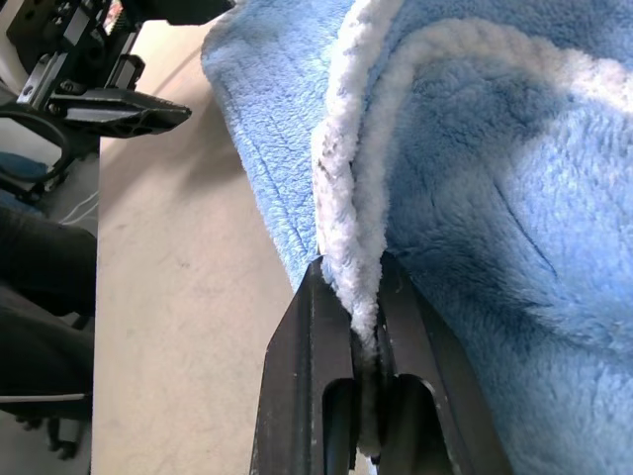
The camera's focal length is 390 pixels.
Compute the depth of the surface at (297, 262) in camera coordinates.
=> 12.7 cm
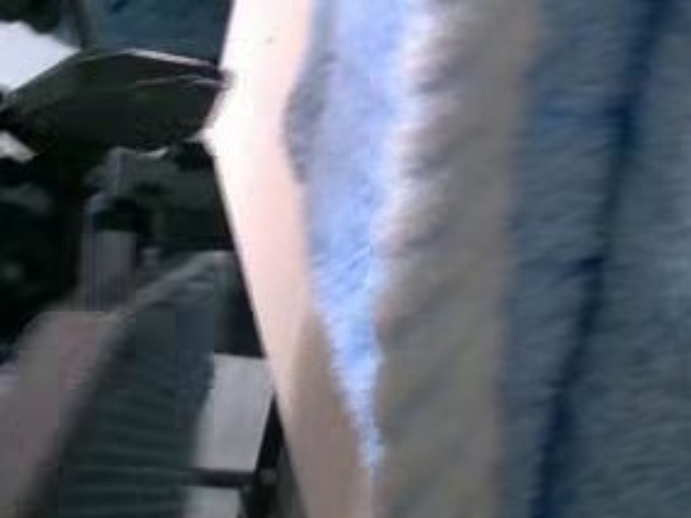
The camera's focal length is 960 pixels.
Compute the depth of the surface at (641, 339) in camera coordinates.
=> 6.8 cm
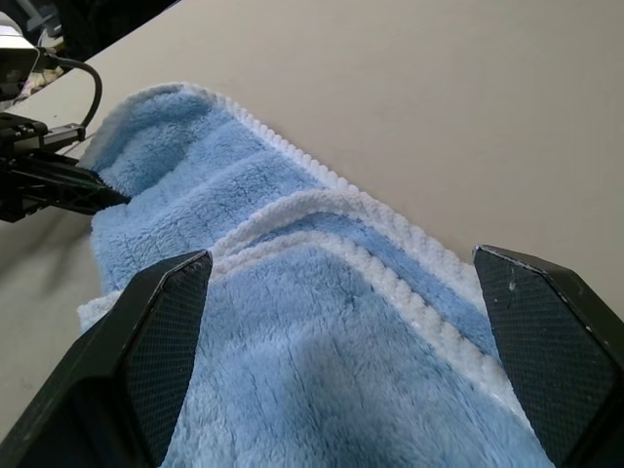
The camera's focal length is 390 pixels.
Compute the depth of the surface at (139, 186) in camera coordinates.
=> 22.4 cm
